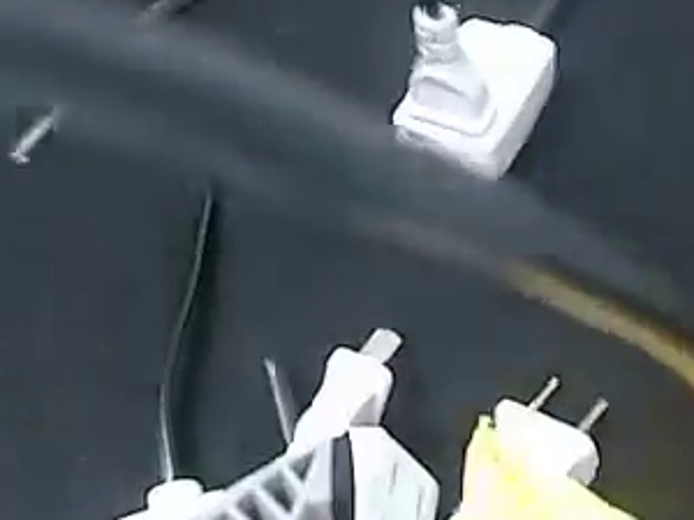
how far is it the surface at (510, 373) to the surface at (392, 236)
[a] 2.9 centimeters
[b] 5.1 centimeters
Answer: b
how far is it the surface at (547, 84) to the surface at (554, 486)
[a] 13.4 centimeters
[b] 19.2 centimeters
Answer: b
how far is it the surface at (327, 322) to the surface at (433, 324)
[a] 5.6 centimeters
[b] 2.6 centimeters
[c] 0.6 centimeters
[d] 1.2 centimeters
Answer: b
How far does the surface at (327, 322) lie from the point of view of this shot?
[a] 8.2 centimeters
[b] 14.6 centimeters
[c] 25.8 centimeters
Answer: c
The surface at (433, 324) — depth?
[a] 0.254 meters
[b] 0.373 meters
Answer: a
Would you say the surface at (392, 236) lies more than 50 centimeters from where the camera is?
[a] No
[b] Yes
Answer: a
